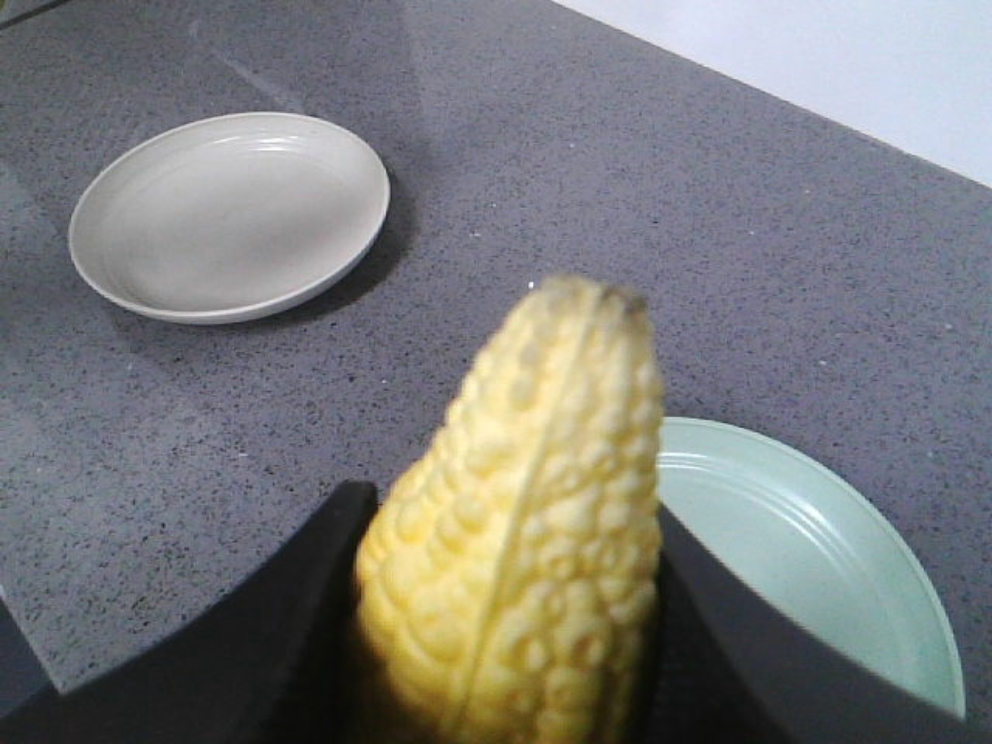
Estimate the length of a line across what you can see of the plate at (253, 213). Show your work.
True size ≈ 19.4 cm
Endpoints: (70, 251), (387, 187)
Apparent size = √((387 - 70)² + (251 - 187)²) = 323 px
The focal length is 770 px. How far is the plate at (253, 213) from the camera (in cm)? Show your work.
Distance from the camera = focal length · true size / apparent size = 770 · 19.4 / 323 = 46.2 cm
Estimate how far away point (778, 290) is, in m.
0.469
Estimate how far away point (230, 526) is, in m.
0.373
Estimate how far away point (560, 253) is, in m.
0.494
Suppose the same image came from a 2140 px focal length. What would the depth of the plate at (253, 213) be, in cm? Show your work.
Distance from the camera = focal length · true size / apparent size = 2140 · 19.4 / 323 = 128.5 cm
